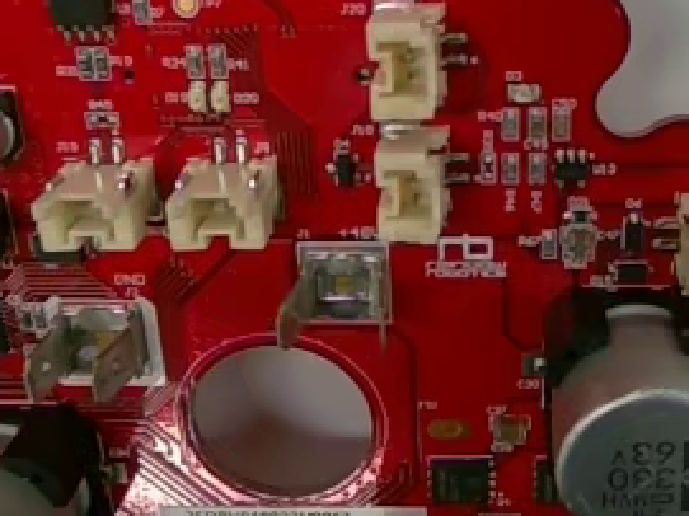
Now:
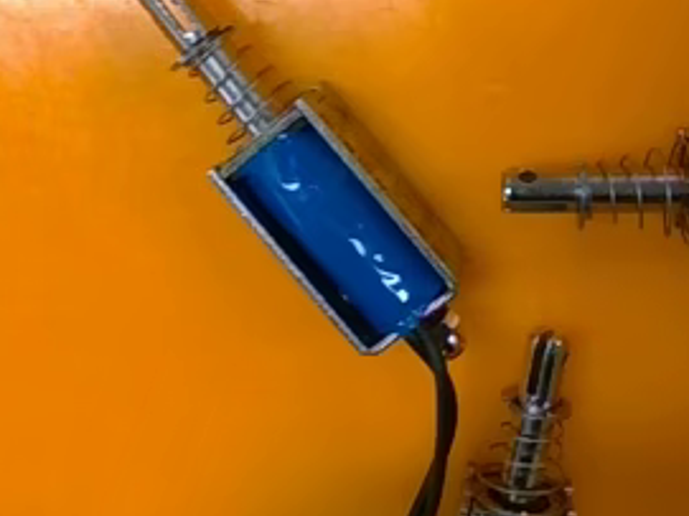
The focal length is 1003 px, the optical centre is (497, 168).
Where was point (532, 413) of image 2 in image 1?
out of view
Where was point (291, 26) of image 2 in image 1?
out of view
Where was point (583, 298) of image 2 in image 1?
out of view
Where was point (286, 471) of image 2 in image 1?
out of view
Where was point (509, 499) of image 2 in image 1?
out of view
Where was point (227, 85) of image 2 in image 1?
out of view
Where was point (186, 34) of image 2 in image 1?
out of view
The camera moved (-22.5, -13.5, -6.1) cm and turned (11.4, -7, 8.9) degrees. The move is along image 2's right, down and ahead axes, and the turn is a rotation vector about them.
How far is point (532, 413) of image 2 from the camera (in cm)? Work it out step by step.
In image 1: out of view, so can't triangulate
Estimated depth ≈ 13.2 cm
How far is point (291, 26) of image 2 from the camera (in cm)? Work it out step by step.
In image 1: out of view, so can't triangulate
Estimated depth ≈ 12.9 cm
